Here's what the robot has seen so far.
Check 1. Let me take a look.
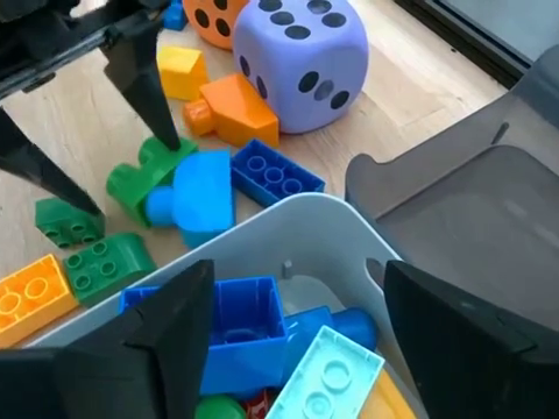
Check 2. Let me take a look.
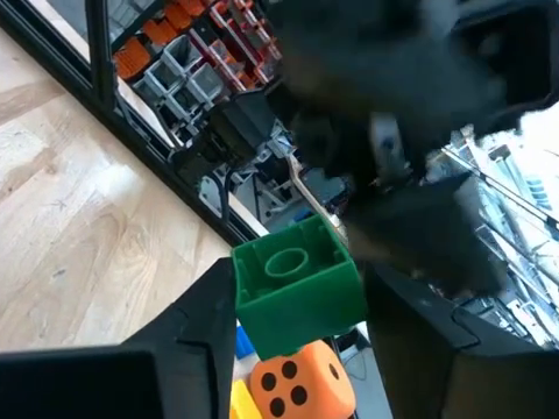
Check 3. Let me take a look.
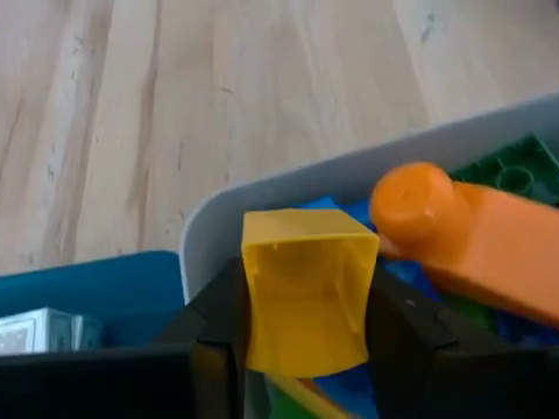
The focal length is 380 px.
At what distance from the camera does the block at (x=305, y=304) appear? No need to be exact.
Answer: It's about 9 cm away.
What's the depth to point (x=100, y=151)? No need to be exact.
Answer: I'd estimate 26 cm.
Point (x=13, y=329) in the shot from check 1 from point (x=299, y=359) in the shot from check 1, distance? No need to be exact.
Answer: Somewhere around 16 cm.
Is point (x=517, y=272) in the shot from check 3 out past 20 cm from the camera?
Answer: No.
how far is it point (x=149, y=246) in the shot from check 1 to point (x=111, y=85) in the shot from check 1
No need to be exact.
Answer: 17 cm or so.
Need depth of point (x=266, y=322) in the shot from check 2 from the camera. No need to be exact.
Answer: Its depth is about 10 cm.
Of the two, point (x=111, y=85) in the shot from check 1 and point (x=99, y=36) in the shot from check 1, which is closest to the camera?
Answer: The nearer one is point (x=99, y=36) in the shot from check 1.
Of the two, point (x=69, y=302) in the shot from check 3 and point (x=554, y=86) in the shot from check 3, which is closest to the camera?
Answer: Closer: point (x=69, y=302) in the shot from check 3
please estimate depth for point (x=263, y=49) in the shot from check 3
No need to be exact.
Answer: Approximately 28 cm.
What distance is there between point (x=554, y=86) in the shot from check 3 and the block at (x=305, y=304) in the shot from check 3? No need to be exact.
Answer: 24 cm or so.
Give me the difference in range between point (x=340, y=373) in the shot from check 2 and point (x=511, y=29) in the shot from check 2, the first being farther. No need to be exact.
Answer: by 23 cm
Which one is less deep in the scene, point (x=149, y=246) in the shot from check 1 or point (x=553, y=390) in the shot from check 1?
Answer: Closer: point (x=553, y=390) in the shot from check 1
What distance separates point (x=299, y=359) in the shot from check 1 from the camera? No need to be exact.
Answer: Around 17 cm.
